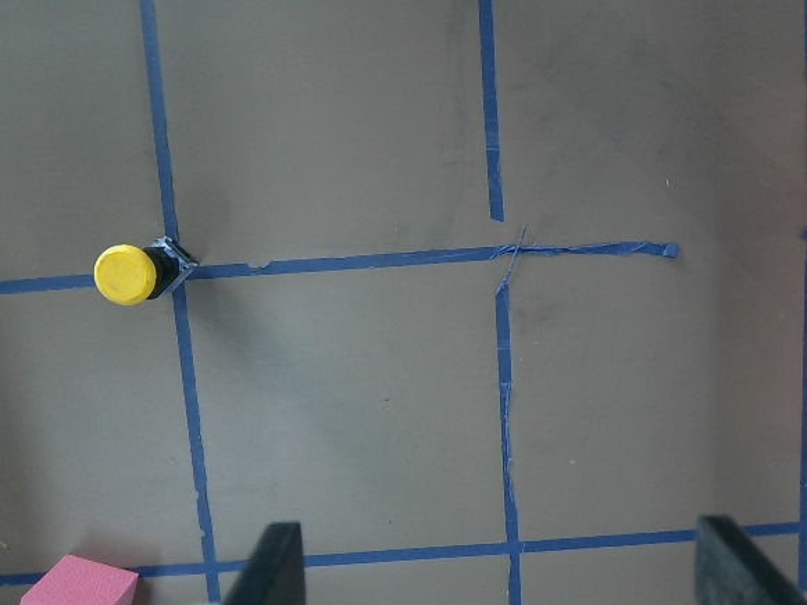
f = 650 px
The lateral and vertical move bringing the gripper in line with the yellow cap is 21.6 centimeters left and 5.0 centimeters up.
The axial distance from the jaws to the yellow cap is 24.9 centimeters.
